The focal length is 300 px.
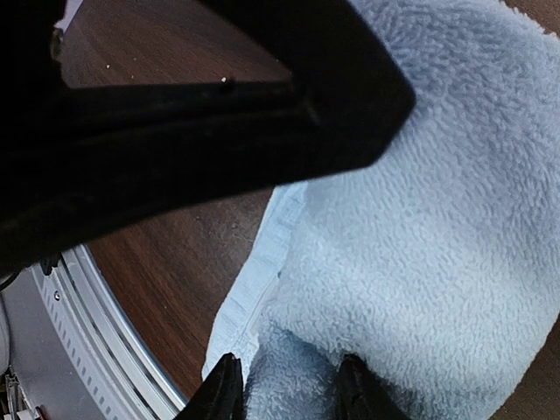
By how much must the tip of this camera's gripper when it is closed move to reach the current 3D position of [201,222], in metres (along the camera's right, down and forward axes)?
(-0.045, -0.047, 0.060)

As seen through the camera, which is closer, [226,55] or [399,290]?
[399,290]

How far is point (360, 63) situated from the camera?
0.03m

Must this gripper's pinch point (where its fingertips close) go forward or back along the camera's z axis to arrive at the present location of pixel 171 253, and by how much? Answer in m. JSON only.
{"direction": "forward", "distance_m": 0.069}

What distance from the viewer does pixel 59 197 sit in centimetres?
2.8

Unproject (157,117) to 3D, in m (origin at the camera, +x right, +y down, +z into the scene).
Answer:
(-0.016, -0.011, 0.033)

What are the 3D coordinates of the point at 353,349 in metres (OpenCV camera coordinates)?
(0.020, 0.040, 0.077)

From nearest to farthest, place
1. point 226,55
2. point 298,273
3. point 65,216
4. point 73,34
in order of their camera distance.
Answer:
point 65,216, point 298,273, point 226,55, point 73,34

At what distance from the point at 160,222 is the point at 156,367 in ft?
0.33

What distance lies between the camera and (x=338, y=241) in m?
0.07

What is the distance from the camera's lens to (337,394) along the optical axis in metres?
0.08

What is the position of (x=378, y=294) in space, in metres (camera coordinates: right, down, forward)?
(0.023, 0.021, 0.068)

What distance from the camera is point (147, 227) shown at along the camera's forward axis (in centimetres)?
17.1

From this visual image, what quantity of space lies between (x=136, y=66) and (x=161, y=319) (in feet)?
0.59

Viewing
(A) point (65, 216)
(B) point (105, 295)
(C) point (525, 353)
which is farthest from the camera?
(B) point (105, 295)

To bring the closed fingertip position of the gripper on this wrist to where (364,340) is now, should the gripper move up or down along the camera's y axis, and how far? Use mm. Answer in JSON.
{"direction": "up", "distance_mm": 18}

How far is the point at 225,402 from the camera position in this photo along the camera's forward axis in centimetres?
7.0

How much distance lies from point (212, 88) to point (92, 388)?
30.4 centimetres

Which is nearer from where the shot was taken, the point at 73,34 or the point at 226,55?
the point at 226,55

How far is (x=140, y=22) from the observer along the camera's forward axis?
192 mm

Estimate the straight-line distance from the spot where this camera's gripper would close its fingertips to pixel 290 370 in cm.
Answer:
1.4

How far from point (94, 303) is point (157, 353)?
0.08 meters

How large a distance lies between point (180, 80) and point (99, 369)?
242 mm

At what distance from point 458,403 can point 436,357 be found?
0.02m

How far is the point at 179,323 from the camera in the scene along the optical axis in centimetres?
15.8

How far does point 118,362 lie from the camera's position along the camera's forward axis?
186 mm

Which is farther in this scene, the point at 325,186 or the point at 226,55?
the point at 226,55
